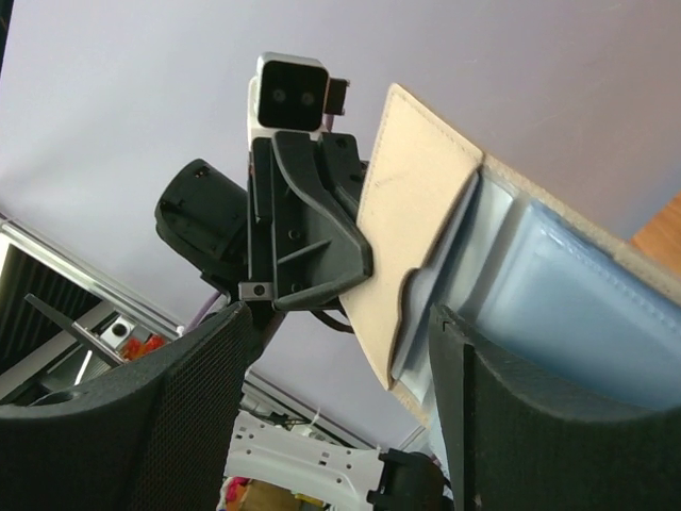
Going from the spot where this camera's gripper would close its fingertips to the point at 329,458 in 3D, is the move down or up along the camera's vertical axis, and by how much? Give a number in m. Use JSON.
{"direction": "down", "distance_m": 0.210}

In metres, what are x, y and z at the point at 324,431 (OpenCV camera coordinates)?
(-0.031, 0.345, 0.899)

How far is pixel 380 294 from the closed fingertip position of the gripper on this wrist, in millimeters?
33

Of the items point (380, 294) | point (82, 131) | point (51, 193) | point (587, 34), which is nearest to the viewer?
point (380, 294)

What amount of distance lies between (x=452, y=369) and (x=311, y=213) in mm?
150

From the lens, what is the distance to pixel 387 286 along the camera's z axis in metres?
0.173

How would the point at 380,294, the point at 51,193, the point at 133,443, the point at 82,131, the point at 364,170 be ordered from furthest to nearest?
the point at 51,193, the point at 82,131, the point at 364,170, the point at 380,294, the point at 133,443

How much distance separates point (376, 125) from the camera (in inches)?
25.99

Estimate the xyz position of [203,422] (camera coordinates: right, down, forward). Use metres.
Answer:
(-0.030, 0.037, 0.102)

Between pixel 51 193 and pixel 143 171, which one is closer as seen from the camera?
pixel 143 171

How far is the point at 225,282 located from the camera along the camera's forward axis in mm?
357

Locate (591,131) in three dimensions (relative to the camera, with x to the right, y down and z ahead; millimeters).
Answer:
(340, -168, 602)

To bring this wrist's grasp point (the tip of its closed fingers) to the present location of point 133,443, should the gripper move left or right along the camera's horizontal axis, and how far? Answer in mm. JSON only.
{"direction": "left", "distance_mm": 32}

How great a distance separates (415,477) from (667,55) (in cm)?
59.3

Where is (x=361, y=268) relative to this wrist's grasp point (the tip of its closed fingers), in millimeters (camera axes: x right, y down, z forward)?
(8, -13, 35)

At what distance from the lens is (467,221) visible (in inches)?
5.37

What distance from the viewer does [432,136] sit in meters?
0.143

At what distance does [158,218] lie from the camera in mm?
340

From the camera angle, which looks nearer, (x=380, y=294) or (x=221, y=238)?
(x=380, y=294)

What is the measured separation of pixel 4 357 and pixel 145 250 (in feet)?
13.697

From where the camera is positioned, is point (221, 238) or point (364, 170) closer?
point (364, 170)

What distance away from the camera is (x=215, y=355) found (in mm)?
110

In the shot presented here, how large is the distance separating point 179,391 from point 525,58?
63.4 centimetres

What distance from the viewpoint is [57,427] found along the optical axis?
0.176 feet

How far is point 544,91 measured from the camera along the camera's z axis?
59.6cm

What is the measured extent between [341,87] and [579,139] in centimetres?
45.1

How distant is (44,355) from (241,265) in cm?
475.9
